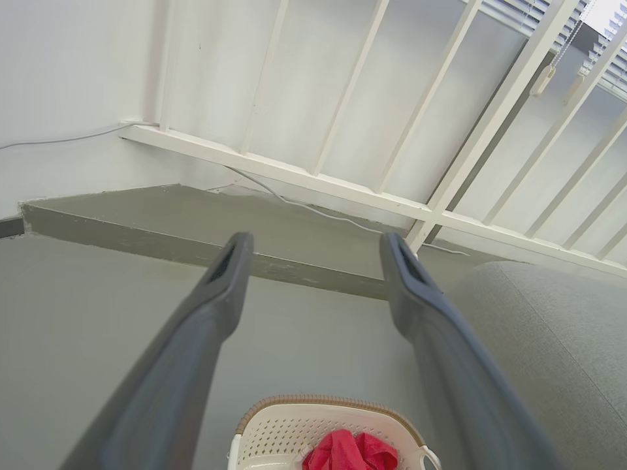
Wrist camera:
Where in the image do you see a white railing, and how far from the camera (in cm)? Answer: (292, 176), 82.4 centimetres
